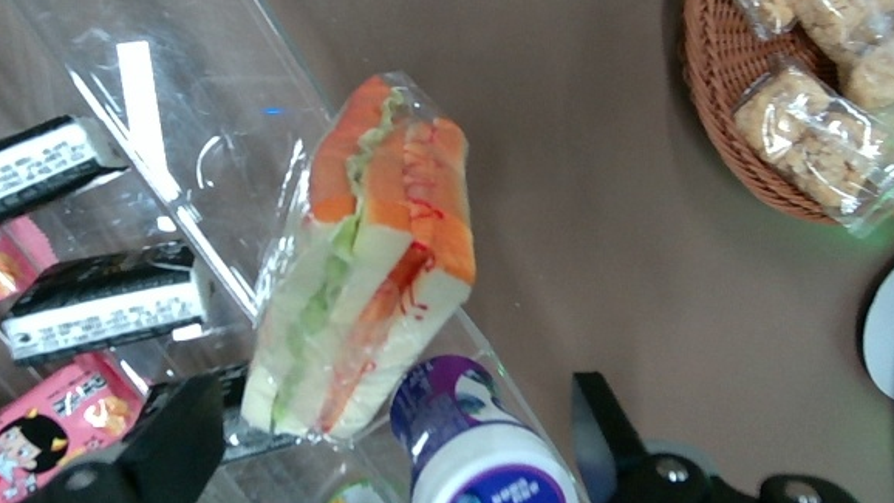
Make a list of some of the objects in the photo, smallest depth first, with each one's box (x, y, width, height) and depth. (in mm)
1. wrapped sandwich: [241, 74, 234, 364], 148 mm
2. black white snack package: [3, 241, 209, 123], 240 mm

